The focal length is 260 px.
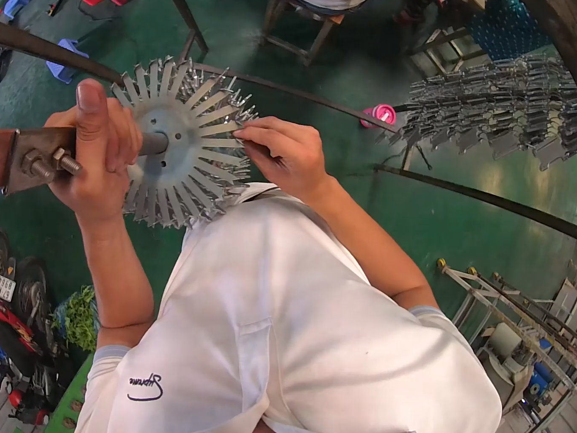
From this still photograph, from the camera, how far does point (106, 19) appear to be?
3.265 feet

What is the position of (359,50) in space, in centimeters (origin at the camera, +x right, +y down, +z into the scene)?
(51.4, -112.3, 147.9)

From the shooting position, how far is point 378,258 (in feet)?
1.18

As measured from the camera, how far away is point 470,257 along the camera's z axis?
2.01 metres

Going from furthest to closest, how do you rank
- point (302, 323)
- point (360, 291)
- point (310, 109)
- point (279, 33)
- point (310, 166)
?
point (310, 109) > point (279, 33) > point (310, 166) > point (360, 291) > point (302, 323)

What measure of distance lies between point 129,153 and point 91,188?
0.05 m

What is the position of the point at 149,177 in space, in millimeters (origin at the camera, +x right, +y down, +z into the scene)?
(-171, -47, 288)

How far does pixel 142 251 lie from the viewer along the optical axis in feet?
4.47

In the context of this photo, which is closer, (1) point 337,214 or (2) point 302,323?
(2) point 302,323

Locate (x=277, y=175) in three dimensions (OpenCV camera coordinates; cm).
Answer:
(-1.3, -4.9, 30.7)

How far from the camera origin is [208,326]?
0.667 ft

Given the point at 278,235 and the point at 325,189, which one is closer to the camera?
the point at 278,235

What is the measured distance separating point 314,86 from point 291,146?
54.84 inches

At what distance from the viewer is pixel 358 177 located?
1623 millimetres

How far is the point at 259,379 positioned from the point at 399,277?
0.889 ft

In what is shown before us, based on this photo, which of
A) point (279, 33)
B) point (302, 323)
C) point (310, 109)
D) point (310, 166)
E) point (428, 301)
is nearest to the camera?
point (302, 323)

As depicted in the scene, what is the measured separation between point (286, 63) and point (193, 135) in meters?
1.35

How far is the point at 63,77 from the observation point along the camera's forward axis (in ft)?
3.32

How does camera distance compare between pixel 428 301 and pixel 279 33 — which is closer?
pixel 428 301

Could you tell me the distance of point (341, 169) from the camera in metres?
1.64

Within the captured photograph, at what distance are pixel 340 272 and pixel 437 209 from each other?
1793 mm

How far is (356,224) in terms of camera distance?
370 mm

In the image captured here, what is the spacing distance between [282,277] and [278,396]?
116 millimetres
